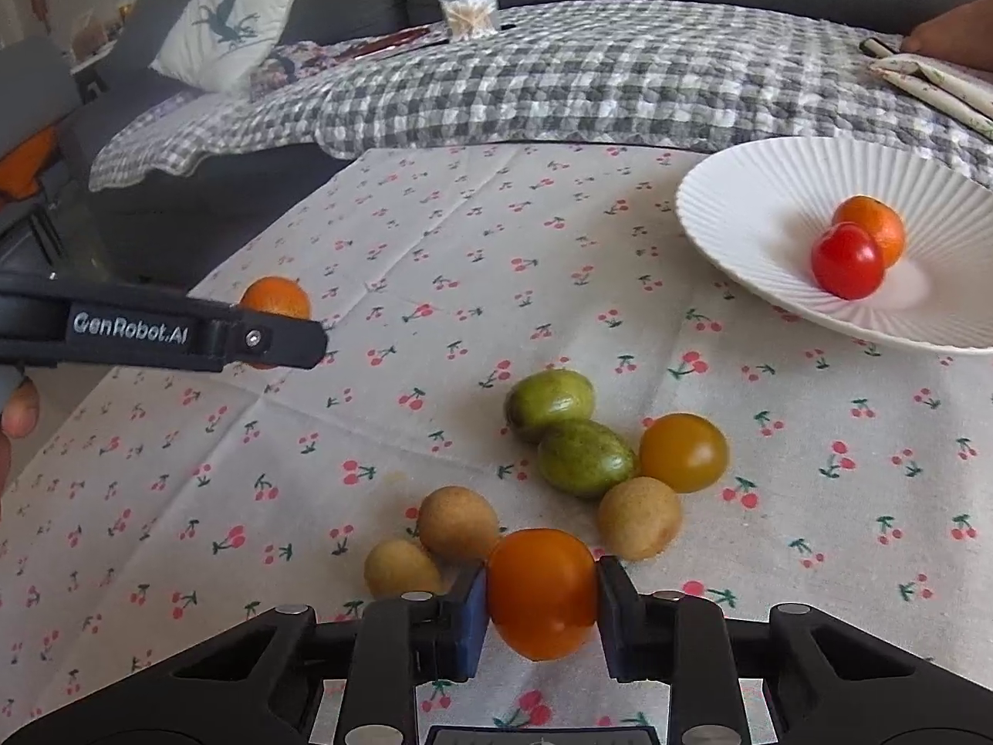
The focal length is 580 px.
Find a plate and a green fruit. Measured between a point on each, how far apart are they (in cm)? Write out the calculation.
Plate: pixel (977, 280), depth ≈ 23.1 cm
Green fruit: pixel (583, 458), depth ≈ 19.8 cm
Gap in the image plane ≈ 23.1 cm
Depth gap = 23.1 − 19.8 = 3.3 cm
Distance = √(gap in the image plane² + depth gap²) = √(23.1² + 3.3²) = 23.3 cm
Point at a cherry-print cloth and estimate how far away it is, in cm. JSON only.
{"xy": [969, 510], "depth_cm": 17.2}
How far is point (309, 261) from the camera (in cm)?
37.9
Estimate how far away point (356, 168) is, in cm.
49.6
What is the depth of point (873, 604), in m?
0.159
